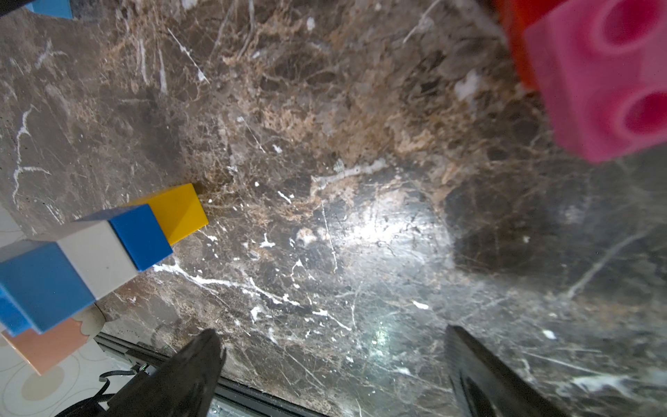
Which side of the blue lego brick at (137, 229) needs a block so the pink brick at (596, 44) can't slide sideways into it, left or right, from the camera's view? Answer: Right
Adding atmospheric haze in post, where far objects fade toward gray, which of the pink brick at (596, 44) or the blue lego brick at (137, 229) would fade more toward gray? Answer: The blue lego brick
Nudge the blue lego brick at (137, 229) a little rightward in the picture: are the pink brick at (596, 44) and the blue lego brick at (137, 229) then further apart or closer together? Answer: Closer together
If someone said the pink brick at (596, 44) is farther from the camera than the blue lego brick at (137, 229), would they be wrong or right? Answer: Wrong
